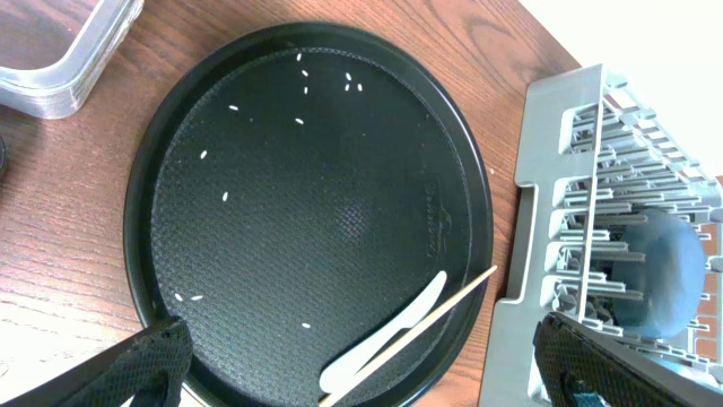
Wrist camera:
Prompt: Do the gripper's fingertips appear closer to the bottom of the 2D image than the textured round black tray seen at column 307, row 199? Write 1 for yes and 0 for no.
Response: 1

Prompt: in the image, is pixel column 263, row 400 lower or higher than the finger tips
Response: lower

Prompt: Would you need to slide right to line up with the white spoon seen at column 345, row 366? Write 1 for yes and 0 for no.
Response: 0

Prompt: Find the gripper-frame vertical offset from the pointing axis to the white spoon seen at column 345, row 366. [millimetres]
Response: down 199mm

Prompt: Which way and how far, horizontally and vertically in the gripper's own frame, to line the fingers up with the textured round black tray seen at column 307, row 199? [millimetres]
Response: left 49mm; down 65mm

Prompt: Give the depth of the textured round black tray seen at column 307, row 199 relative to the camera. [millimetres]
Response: 320mm

